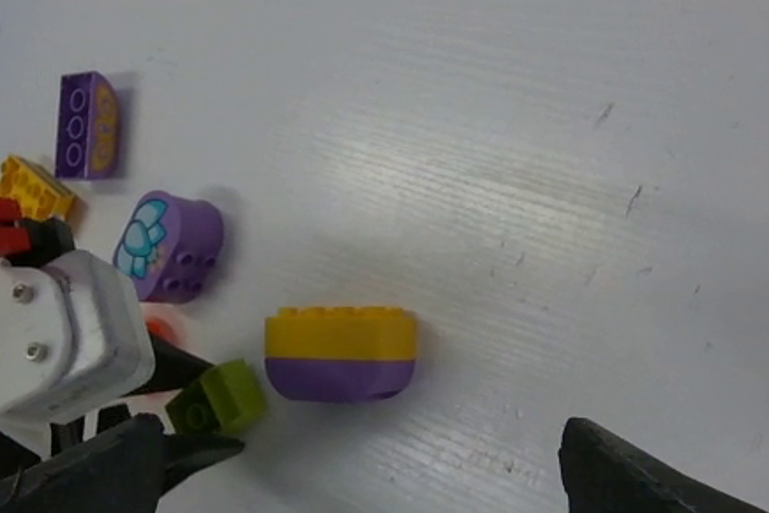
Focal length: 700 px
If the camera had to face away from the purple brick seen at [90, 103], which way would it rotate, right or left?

right

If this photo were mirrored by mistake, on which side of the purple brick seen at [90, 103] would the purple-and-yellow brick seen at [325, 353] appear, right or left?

left

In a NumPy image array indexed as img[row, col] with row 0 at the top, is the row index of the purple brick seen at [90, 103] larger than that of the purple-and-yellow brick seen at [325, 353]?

no

